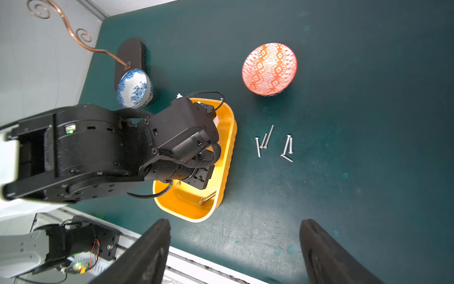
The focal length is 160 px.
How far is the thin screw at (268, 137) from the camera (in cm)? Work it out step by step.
Real span: about 5.7 cm
Opposite edges: (264, 148), (274, 125)
Span in pixels = sqrt((274 - 264)^2 + (148 - 125)^2) = 25 px
Distance from the camera = focal length * real span / span in pixels = 160 * 5.7 / 25 = 36.5 cm
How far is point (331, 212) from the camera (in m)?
0.30
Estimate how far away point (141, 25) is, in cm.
61.9
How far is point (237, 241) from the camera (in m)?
0.35
